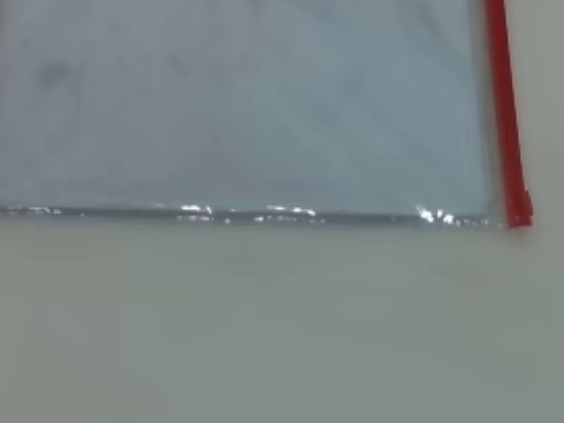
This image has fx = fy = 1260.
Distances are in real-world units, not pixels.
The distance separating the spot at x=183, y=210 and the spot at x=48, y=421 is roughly 10.4 cm.
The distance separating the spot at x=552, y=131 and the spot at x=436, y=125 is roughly 5.2 cm.
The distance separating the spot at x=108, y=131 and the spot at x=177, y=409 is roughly 13.1 cm.
